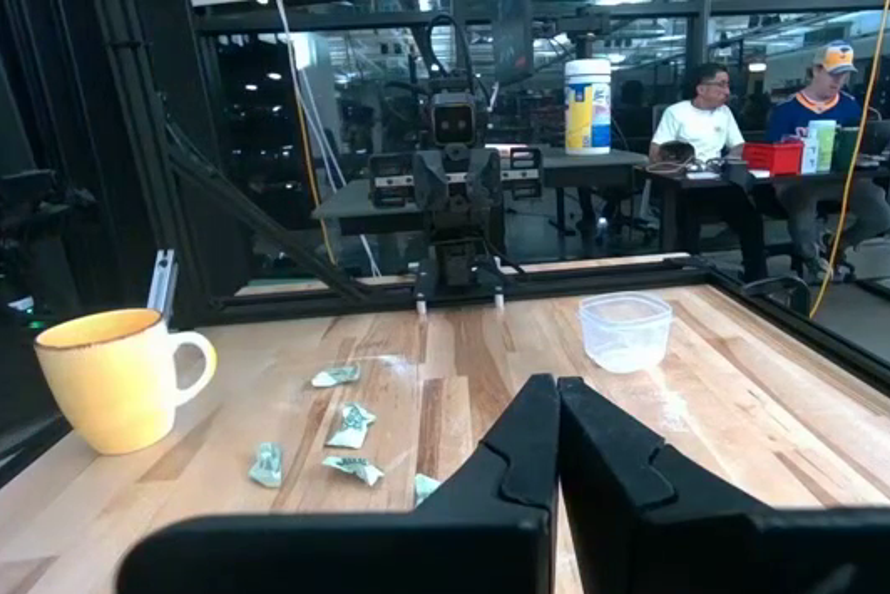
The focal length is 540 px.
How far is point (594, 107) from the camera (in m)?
1.22
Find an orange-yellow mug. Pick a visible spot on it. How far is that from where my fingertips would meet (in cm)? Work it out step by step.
Where the fingertips would meet: pixel (563, 396), depth ~ 10.9 cm
Orange-yellow mug: pixel (106, 353), depth ~ 41.5 cm
Ahead = object depth - fingertip depth = 41.5 - 10.9 = 30.6 cm
Right of the fingertips ~ -32.4 cm
Down from the fingertips ~ 2.0 cm
Distance = sqrt(ahead**2 + right**2 + down**2) = sqrt(30.6**2 + (-32.4)**2 + 2.0**2) = 44.6 cm
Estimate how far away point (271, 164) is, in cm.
347.9
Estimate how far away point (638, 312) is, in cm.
59.0
